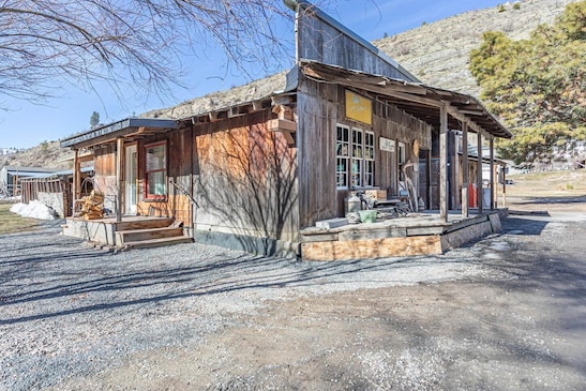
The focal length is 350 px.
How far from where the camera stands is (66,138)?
10.3m

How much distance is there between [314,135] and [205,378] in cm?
539

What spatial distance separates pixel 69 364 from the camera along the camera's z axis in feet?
8.74

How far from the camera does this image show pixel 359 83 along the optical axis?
22.6 feet

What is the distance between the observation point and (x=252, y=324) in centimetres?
353

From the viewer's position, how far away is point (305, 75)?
21.9 ft

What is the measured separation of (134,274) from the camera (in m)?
5.70

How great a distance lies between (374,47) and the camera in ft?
34.9

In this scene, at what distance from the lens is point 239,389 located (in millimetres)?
2358

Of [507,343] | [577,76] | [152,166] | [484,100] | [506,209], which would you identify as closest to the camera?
[507,343]

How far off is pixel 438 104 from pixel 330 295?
4.92m

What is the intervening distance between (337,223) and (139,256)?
13.6 feet

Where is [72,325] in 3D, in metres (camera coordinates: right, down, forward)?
(-2.26, 1.32, 3.52)

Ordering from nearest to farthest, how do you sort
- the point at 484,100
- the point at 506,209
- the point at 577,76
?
the point at 506,209 < the point at 577,76 < the point at 484,100

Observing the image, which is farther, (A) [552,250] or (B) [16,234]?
(B) [16,234]

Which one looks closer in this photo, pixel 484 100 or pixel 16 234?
pixel 16 234

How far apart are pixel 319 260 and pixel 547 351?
405 centimetres

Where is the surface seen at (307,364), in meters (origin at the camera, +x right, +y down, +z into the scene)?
(0.11, 1.28, 2.69)

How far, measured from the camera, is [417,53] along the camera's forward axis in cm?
5224

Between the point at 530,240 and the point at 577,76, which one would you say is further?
the point at 577,76

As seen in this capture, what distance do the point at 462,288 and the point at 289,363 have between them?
2.98m

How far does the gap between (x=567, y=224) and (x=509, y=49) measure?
1401 cm

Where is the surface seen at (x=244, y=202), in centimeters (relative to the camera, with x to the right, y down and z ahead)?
(-106, 16, 763)
